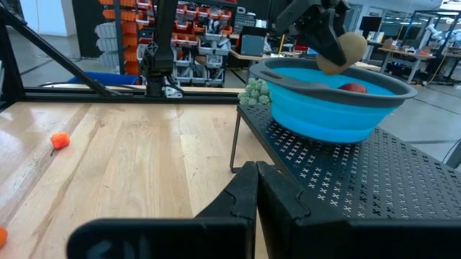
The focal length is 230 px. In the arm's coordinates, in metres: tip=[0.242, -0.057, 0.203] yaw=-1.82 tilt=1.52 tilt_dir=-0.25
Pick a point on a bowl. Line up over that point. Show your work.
Bowl: pixel (330, 114)
Where the gripper would land: below the image
Offset right in the image ~ 0.101 m
Offset up in the image ~ 0.152 m
Image right, in the arm's axes = (cos(yaw), sin(yaw)) = (cos(-1.82), sin(-1.82)) = (-0.247, -0.969)
Image up, in the arm's axes = (-sin(yaw), cos(yaw)) = (0.969, -0.247)
Move = offset right * image right + offset up * image up = 0.101 * (-0.247, -0.969) + 0.152 * (0.969, -0.247) = (0.122, -0.135) m
New position = tip + move = (0.242, -0.057) + (0.122, -0.135) = (0.364, -0.192) m
Length of the move = sqrt(0.122**2 + (-0.135)**2) = 0.182 m
Lined up before the move (within 0.02 m)? 0.182 >= 0.02, so no
